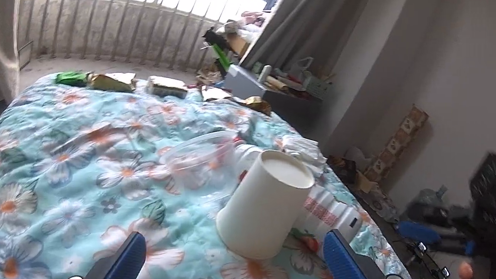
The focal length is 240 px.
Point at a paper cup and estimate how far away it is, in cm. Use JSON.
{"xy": [265, 210], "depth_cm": 19.5}
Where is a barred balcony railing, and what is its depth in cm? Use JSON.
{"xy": [119, 29], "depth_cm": 168.2}
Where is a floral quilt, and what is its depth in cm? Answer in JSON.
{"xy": [42, 195], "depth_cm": 16.4}
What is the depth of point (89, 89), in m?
0.344
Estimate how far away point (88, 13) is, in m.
1.421
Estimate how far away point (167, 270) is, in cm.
17.1
